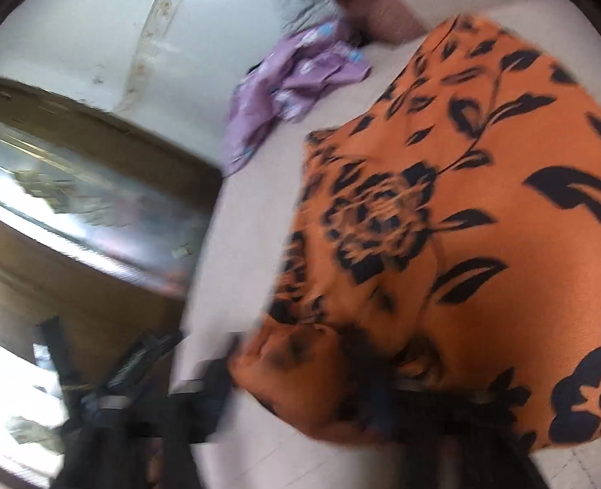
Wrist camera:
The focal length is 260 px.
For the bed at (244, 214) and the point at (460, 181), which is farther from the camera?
Farther: the bed at (244, 214)
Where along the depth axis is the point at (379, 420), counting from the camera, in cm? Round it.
I'd say 6 cm.
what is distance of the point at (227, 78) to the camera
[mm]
About 754 mm.
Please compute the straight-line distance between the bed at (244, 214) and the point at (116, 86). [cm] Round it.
Close to 98 cm.
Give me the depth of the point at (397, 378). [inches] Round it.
The point at (397, 378) sits about 3 in away.
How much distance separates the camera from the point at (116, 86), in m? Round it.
That's 0.72 m.
